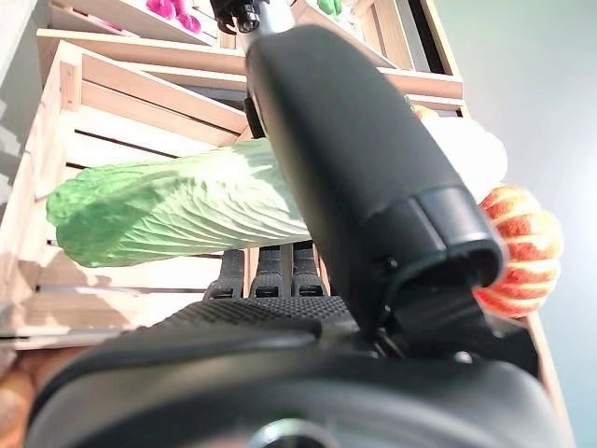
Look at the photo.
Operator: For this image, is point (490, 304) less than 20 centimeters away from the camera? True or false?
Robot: False.
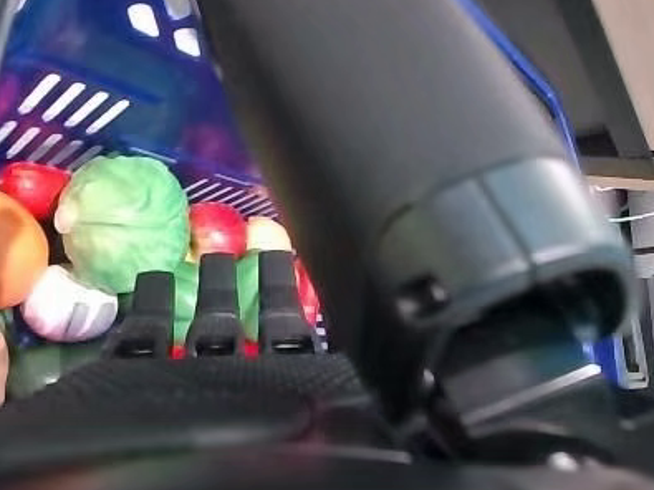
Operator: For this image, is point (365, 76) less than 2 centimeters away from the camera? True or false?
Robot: False.
